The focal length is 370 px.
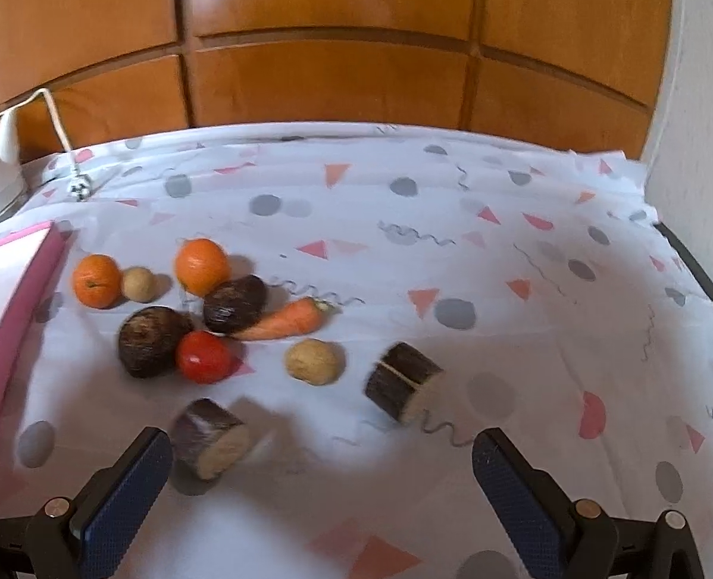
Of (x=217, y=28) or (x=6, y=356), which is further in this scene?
(x=217, y=28)

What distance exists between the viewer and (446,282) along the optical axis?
0.274 meters

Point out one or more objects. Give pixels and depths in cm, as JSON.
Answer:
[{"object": "orange", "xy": [96, 281], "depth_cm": 20.5}, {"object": "small tan fruit", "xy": [137, 284], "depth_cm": 22.2}, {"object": "carrot", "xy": [283, 321], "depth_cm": 21.5}, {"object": "patterned tablecloth", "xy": [449, 275], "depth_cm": 28.1}, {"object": "round tan fruit", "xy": [313, 361], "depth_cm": 18.6}, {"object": "red tomato", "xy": [205, 358], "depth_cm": 18.1}]

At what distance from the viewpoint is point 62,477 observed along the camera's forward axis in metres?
0.126

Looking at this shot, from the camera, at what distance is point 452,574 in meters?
0.119

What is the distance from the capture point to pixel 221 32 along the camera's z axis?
0.372 meters

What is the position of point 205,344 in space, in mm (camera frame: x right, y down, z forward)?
(-82, 29, 185)

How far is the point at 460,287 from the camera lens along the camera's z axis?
0.888 feet

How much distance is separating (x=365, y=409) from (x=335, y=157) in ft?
1.050

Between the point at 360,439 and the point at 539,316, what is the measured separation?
6.62 inches

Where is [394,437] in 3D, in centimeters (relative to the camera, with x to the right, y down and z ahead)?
(2.0, 7.4, 17.5)

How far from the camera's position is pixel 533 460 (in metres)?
0.166

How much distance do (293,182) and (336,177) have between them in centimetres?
4.4

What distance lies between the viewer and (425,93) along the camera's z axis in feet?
1.492

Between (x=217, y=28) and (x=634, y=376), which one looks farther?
(x=217, y=28)

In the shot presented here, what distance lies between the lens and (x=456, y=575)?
0.391 feet

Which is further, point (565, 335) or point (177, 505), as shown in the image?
point (565, 335)

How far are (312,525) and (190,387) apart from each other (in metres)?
0.102
